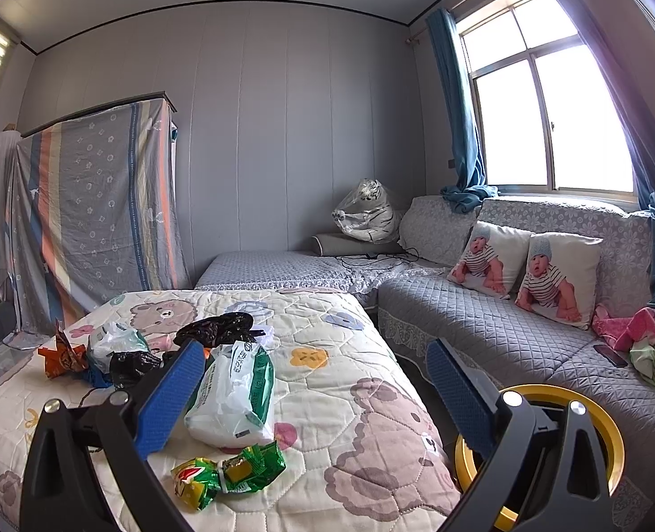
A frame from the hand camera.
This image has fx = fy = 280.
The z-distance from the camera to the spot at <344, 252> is 2027 millimeters.
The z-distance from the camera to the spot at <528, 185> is 1487 millimeters.
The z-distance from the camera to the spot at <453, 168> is 2100 millimeters.
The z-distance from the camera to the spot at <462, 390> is 80 millimeters.
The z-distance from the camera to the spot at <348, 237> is 2111 millimeters.
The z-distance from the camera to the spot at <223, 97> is 1831 millimeters.
